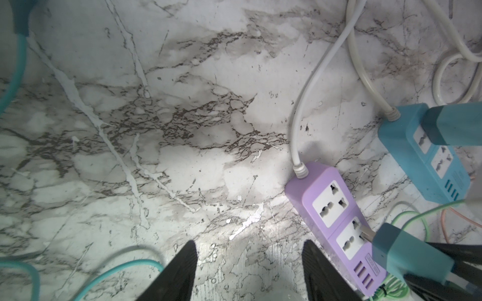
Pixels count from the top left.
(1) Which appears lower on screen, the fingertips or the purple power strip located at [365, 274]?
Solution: The purple power strip located at [365, 274] is lower in the image.
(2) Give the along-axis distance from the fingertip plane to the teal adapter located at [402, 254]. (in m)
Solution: 0.019 m in the pointing direction.
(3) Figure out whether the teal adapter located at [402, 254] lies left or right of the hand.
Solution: Right!
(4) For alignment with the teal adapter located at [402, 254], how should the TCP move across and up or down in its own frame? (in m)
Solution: Go 0.119 m right and 0.034 m down.
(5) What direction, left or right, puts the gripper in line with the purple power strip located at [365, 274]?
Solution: Right, I think.
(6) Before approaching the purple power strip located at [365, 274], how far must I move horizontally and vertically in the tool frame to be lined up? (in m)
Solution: It's 0.131 m right and 0.106 m down.
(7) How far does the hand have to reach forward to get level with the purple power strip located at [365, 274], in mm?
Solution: About 46 mm, forward only.
